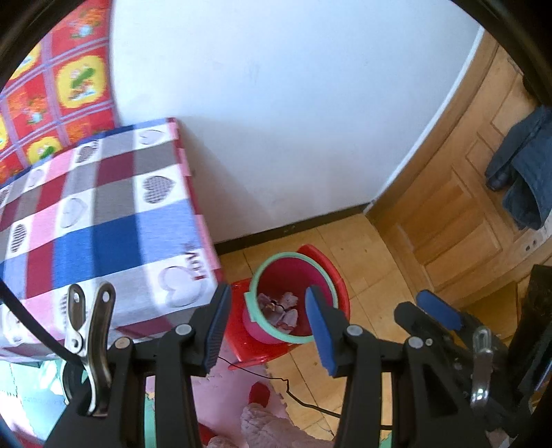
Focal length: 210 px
How far is the white wall at pixel [276, 103] from where the picture was taken in millimeters? Digits only. Answer: 494
Could you work out the distance between the red stool at pixel [331, 272] and point [174, 333] in millimeters? Digits only. Answer: 589
Work out how far the red stool at pixel [331, 272] is from the camera's viewpoint. [millimeters] Digits only. Answer: 610
